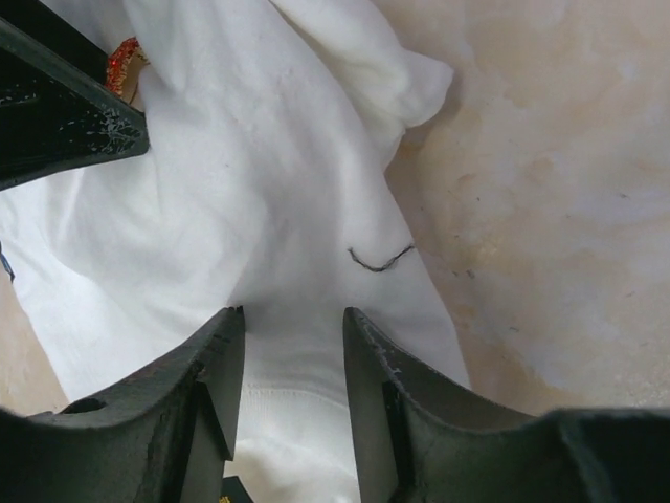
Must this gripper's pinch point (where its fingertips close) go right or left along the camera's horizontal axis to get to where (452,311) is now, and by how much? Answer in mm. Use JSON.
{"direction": "right", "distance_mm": 55}

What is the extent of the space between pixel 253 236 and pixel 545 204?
0.09 m

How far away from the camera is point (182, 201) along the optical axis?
14.0 cm

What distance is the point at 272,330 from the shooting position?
147 millimetres

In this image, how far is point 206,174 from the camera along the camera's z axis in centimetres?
13.4

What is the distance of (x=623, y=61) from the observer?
0.455 feet

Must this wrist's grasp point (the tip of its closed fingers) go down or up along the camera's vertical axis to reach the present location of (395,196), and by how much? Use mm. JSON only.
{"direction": "up", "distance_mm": 42}

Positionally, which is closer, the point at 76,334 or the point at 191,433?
the point at 191,433

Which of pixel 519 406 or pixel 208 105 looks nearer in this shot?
pixel 208 105

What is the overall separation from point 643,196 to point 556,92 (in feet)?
0.13

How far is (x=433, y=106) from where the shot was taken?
5.73 inches

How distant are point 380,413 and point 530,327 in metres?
0.10

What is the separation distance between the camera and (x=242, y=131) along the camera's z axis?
0.422ft

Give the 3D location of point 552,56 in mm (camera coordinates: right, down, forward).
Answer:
(68, -61, 146)

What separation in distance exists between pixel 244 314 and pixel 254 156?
50 mm

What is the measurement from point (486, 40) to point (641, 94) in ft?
0.16

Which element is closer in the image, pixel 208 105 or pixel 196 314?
pixel 208 105

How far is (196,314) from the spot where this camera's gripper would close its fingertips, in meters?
0.03

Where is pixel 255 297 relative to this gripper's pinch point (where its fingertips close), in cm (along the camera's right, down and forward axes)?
(-1.0, -0.7, -0.7)

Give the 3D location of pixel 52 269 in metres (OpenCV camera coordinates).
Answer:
(-0.140, 0.009, 0.214)

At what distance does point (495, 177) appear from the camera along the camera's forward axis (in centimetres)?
15.4

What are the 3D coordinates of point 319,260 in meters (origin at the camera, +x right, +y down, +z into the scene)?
(-0.005, 0.003, 0.138)

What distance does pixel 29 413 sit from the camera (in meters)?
0.27

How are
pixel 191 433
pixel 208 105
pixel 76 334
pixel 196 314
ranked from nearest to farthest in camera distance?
pixel 191 433
pixel 208 105
pixel 196 314
pixel 76 334

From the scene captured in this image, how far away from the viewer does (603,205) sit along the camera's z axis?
141 millimetres

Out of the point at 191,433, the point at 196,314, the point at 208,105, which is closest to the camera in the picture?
the point at 191,433
